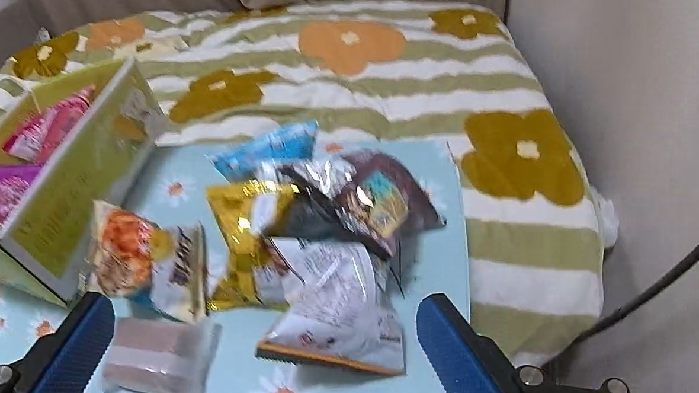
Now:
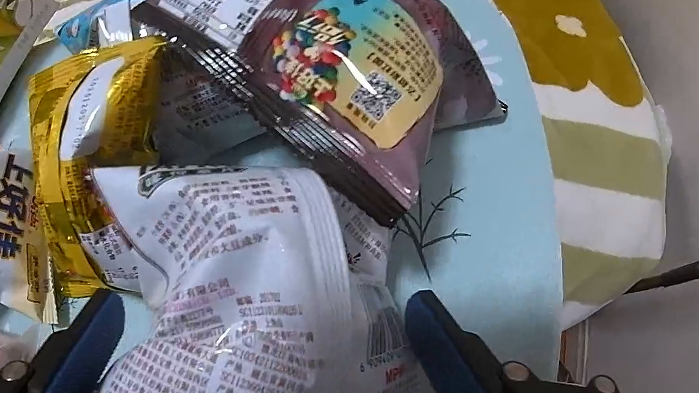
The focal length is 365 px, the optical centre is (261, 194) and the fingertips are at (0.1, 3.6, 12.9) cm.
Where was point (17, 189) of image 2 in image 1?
[186, 249]
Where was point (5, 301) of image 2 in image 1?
[170, 311]
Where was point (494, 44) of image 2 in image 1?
[446, 186]
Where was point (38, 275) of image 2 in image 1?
[195, 297]
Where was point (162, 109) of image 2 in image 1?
[287, 216]
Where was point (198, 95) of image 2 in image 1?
[305, 212]
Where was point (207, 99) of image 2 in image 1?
[309, 214]
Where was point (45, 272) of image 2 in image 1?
[198, 297]
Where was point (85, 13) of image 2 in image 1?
[244, 159]
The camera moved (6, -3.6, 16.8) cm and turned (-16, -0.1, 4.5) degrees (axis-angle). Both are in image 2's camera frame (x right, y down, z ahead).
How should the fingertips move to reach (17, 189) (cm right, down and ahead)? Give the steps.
Same point in image 1: (186, 249)
Lens distortion: too large to triangulate
Estimated depth ≈ 16.1 cm
Right of the camera ≈ -12.9 cm
Down from the camera ≈ -0.3 cm
From the fingertips = (right, down, depth) − fingertips = (-12.9, -0.3, 16.1) − (0.1, 3.6, 12.9) = (-13.0, -3.9, 3.2) cm
Between the fingers? no
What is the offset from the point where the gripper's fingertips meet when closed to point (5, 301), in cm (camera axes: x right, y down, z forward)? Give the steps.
Same point in image 1: (170, 311)
Lens distortion: too large to triangulate
Estimated depth ≈ 14.9 cm
Right of the camera ≈ -13.4 cm
Down from the camera ≈ 5.5 cm
From the fingertips = (right, down, depth) − fingertips = (-13.4, 5.5, 14.9) − (0.1, 3.6, 12.9) = (-13.5, 1.9, 2.0) cm
Between the fingers? no
